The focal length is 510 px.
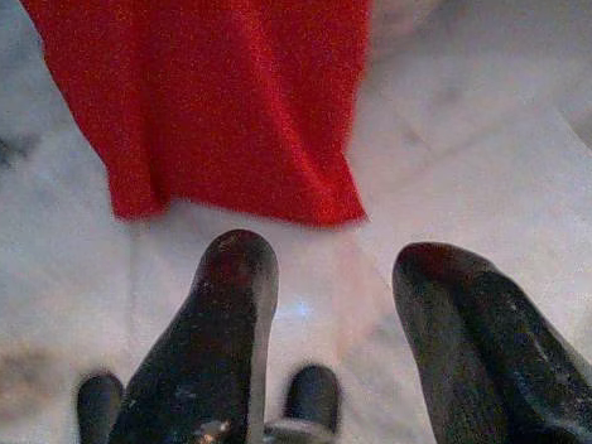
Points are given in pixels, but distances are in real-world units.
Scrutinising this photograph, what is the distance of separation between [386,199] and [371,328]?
0.160 metres

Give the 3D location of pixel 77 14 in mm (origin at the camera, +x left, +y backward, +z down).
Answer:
(182, -413, -173)

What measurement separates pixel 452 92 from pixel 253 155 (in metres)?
0.295

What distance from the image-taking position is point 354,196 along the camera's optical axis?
2.029 ft

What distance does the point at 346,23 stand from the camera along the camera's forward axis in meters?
0.405

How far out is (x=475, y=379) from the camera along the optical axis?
6.9 centimetres

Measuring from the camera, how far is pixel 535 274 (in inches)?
24.68

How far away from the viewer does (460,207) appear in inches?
25.17

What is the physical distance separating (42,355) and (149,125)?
0.365 meters

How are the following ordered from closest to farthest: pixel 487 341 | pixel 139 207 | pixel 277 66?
pixel 487 341 → pixel 277 66 → pixel 139 207

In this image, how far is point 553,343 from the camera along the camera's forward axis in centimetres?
6.6

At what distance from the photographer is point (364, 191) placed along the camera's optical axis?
2.127ft

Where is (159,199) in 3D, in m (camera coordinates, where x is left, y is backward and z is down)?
(0.163, -0.601, -0.027)

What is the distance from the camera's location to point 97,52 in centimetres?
43.8

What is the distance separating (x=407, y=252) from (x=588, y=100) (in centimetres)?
67.1

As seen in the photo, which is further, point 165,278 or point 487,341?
point 165,278

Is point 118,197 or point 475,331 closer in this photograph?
point 475,331

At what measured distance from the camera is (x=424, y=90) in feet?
2.164

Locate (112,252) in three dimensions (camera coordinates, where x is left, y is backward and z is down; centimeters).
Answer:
(24.3, -66.2, 4.0)

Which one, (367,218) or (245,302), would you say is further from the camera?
(367,218)

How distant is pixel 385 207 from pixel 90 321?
40.9 centimetres

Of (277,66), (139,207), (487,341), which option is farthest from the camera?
(139,207)

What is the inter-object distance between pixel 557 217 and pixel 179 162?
0.456m
